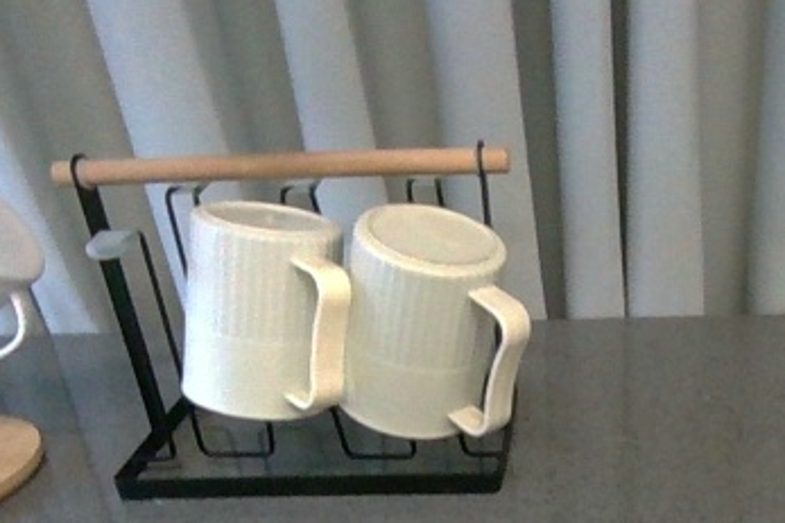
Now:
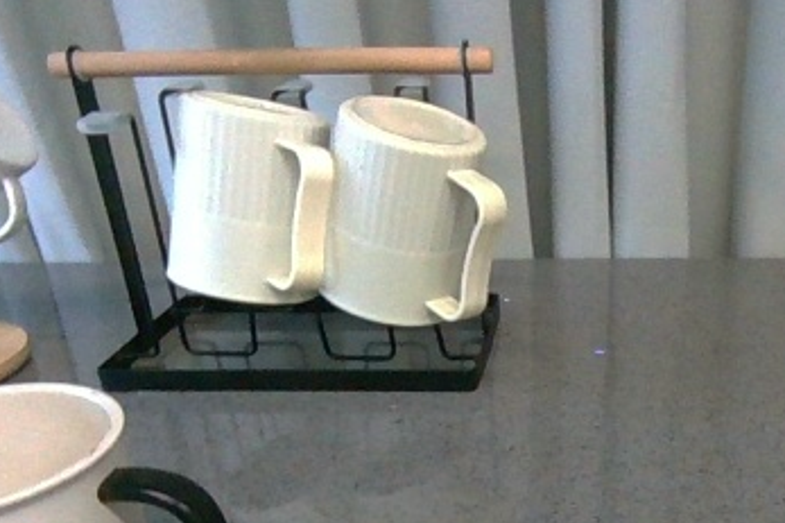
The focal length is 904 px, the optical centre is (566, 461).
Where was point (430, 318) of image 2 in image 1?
[453, 429]
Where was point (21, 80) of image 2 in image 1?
[21, 162]
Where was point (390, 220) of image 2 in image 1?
[411, 340]
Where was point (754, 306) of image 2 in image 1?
[775, 376]
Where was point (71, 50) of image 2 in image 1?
[75, 159]
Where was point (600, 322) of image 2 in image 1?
[620, 400]
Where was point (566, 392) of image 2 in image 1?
[592, 492]
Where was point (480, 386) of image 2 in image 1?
[503, 486]
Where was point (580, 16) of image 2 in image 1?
[590, 81]
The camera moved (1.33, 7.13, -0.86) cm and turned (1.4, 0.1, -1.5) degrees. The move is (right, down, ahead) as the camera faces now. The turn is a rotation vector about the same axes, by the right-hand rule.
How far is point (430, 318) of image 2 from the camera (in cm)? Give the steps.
Match in image 1: (453, 429)
Lens distortion: small
With the camera's turn undone = (453, 429) rotated by (-1.4, -0.1, 1.5) degrees = (452, 448)
Disparity in y = 448 - 318 = 130 px
Pixels from centre = 448 - 461 = -13 px
Depth = (focal length * move down - pixels from centre * move ahead) / disparity = (904 * 7.13 - (-13) * (-0.86)) / 130 = (6445.52 - 11.18) / 130 = 6434.34 / 130 = 49.5 cm
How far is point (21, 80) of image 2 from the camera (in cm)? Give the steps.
Match in image 1: (21, 162)
Lens distortion: too large to triangulate
Depth: about 68.8 cm
